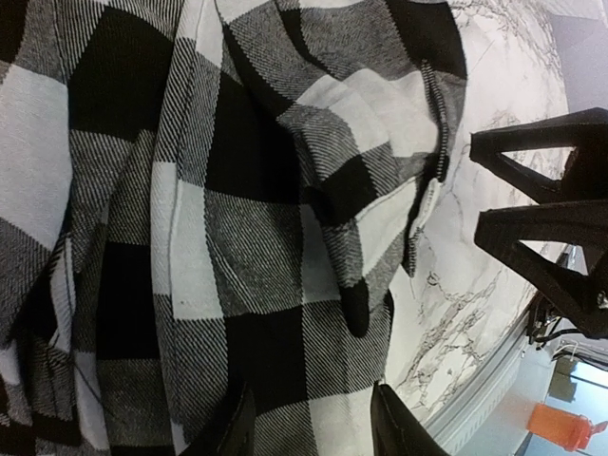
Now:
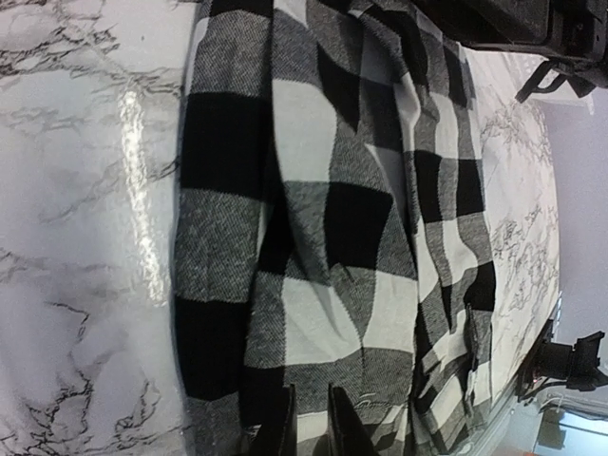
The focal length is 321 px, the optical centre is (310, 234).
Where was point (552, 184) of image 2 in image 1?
[563, 101]
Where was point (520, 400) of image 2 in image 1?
[531, 341]
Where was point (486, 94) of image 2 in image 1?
out of view
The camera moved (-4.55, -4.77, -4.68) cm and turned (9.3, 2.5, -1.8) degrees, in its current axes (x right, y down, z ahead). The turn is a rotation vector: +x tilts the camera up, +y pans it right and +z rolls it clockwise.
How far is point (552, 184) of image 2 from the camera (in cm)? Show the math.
Same point in image 1: (563, 101)
Lens distortion: too large to triangulate
Depth ≈ 47.5 cm
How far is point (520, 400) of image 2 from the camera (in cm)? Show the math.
Same point in image 1: (531, 341)
Lens distortion: too large to triangulate
Depth ≈ 39.0 cm
